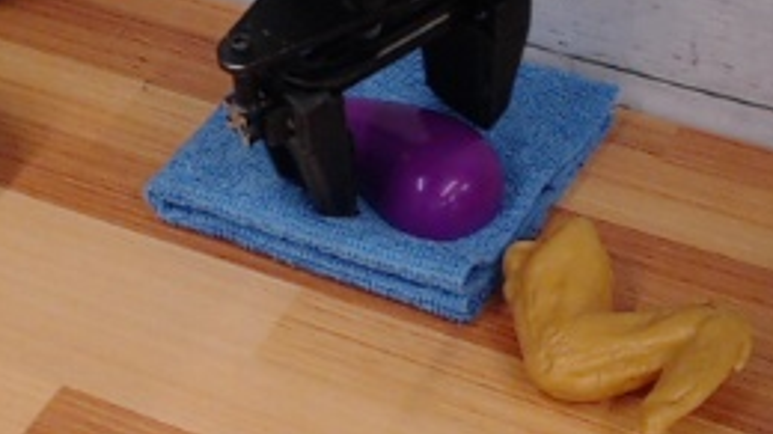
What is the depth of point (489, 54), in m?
0.50
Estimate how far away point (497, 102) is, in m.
0.52
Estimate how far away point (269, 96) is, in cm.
46.6
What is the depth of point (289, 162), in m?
0.51
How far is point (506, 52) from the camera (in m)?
0.50
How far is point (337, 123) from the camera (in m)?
0.47
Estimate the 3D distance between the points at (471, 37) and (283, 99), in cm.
7.1
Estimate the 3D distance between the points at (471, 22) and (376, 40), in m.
0.04
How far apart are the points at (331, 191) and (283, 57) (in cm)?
4.4
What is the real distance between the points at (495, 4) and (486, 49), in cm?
1.9
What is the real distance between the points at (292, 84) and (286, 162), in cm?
4.7
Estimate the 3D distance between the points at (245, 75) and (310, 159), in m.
0.03
